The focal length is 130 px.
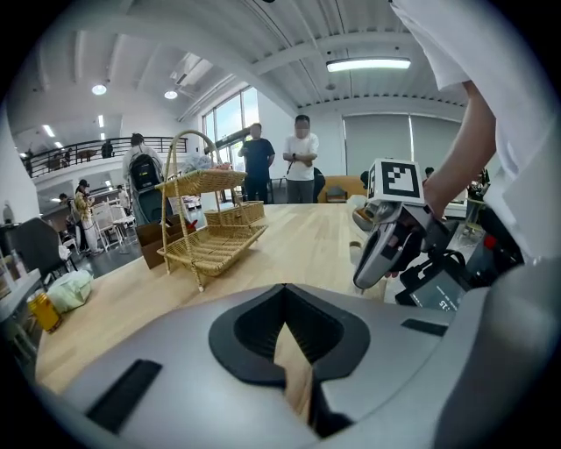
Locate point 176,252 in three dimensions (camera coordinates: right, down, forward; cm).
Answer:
(-31.3, 8.9, 32.5)

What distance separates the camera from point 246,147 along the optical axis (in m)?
2.104

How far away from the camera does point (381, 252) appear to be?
0.146 m

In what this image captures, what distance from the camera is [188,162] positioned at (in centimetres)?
49.8

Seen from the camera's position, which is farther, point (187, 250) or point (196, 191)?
point (187, 250)

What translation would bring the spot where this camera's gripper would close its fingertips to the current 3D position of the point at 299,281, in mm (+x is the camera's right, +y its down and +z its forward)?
(23, 59, 126)

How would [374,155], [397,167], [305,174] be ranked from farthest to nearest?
[374,155]
[305,174]
[397,167]

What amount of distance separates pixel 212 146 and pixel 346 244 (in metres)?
0.473

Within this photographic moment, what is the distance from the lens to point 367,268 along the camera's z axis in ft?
0.523

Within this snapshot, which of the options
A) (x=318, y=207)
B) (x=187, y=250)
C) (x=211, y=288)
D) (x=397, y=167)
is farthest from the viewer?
(x=318, y=207)

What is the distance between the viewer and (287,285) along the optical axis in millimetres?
103

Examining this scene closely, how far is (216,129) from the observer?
13.114 ft

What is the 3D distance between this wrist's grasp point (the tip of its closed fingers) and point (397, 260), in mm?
144

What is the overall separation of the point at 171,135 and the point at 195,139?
3.423 feet

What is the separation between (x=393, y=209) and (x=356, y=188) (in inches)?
128.85

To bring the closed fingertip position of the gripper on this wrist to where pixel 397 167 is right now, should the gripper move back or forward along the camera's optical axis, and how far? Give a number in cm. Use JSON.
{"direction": "forward", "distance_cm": 2.6}

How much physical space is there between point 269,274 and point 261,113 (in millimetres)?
4431

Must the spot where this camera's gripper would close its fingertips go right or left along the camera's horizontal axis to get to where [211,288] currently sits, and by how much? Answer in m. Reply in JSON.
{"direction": "left", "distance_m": 0.149}

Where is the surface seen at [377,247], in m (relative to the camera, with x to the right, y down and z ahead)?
(0.127, 0.034, 0.155)

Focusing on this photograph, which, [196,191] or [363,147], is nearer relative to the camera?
[196,191]

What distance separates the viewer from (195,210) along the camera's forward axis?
4230 mm

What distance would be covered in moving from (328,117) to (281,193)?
90.42 inches

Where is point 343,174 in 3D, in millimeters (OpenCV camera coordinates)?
(1529, -1199, 3094)

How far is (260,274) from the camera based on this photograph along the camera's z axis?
269 mm

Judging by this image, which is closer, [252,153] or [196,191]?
[196,191]

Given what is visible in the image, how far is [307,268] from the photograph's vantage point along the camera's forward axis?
27.2 centimetres

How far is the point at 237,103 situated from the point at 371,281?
542.8 centimetres
